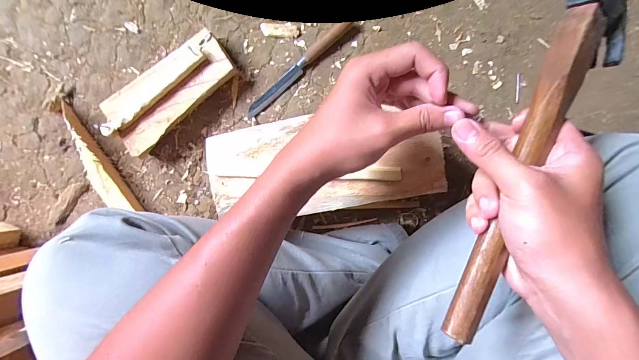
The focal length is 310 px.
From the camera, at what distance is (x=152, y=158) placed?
49.9 cm

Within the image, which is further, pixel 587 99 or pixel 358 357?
pixel 587 99

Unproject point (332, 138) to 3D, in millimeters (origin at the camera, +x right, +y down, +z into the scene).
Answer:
(9, -30, 232)

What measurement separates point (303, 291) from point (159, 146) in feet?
1.054

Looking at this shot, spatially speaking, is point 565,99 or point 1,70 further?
point 1,70

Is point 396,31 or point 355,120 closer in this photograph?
point 355,120

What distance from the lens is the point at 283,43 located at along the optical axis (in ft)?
1.608

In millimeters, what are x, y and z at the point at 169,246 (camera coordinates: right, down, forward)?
(-139, 61, 291)

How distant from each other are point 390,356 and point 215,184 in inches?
11.03

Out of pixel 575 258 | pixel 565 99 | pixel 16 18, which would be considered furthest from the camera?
pixel 16 18

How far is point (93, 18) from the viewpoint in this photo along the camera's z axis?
48.5 centimetres

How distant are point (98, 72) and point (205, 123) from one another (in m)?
0.183

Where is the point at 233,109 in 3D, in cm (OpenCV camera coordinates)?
(-13.7, -11.1, 49.8)

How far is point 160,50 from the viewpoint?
0.493m

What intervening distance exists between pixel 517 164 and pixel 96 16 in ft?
1.972

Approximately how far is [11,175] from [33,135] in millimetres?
75

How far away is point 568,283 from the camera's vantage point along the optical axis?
0.598 feet

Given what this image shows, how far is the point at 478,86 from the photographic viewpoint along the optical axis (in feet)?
1.616

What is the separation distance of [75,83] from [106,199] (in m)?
0.194

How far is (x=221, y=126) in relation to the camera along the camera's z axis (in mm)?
497

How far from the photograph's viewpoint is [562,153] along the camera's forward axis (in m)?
0.212

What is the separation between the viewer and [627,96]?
486 millimetres

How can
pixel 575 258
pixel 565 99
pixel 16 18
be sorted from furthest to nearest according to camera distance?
pixel 16 18
pixel 565 99
pixel 575 258
